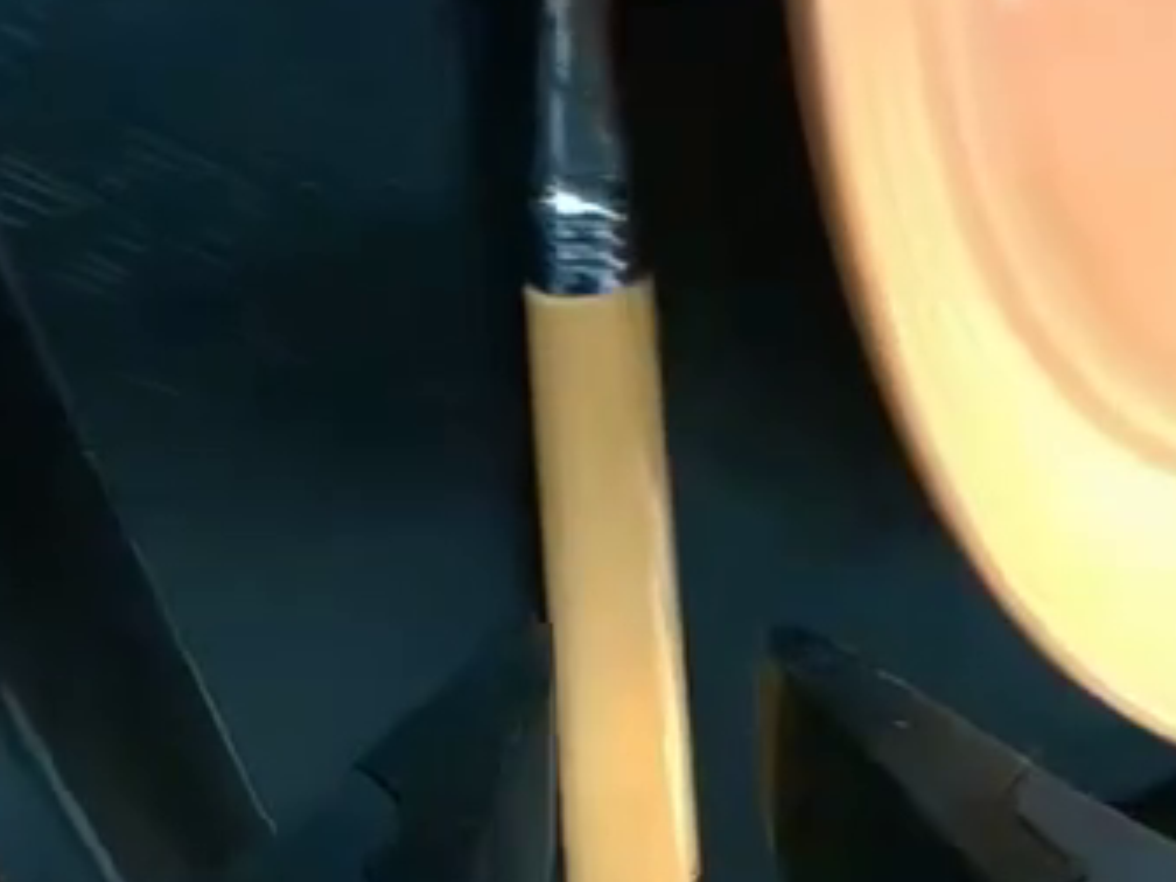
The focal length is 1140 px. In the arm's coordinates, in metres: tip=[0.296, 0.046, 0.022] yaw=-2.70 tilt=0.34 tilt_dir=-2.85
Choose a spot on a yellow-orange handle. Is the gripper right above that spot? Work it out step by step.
Yellow-orange handle: pixel (607, 540)
Where the gripper would land: (611, 603)
Offset right in the image ≈ 0.000 m
Offset up in the image ≈ 0.007 m
Image right, in the arm's axes = (cos(yaw), sin(yaw)) = (cos(-2.70), sin(-2.70)) = (-0.904, -0.427)
Image up, in the arm's axes = (-sin(yaw), cos(yaw)) = (0.427, -0.904)
Move = offset right · image right + offset up · image up = 0.000 · (-0.904, -0.427) + 0.007 · (0.427, -0.904) = (0.003, -0.006) m
Target = tip + move = (0.296, 0.046) + (0.003, -0.006) = (0.299, 0.040) m
Length of the move = √(0.003² + (-0.006)²) = 0.007 m
Lined up (within 0.02 m)? 0.007 < 0.02, so yes
